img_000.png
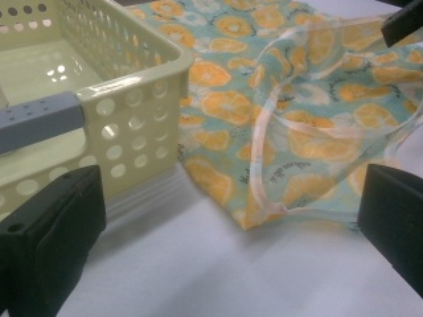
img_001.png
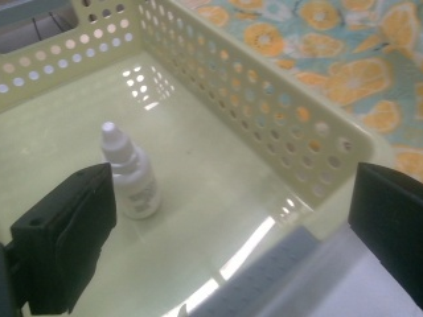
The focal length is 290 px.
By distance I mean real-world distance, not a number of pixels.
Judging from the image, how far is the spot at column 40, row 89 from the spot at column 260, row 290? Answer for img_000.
25.7 cm.
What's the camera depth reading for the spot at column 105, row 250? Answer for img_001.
19.5 cm.
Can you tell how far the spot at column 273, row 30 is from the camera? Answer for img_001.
32.6 cm.
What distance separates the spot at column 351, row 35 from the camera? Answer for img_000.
30.6 cm.
